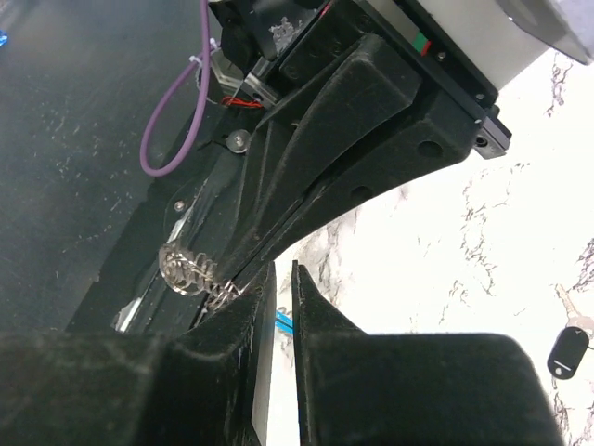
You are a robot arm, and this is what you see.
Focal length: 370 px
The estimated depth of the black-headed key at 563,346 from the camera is 12.6 inches.
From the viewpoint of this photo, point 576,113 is 15.3 inches away.
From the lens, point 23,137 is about 18.4 inches away.
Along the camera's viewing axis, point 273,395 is 13.4 inches out.
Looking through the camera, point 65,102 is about 18.8 inches away.
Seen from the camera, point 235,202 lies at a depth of 16.0 inches.
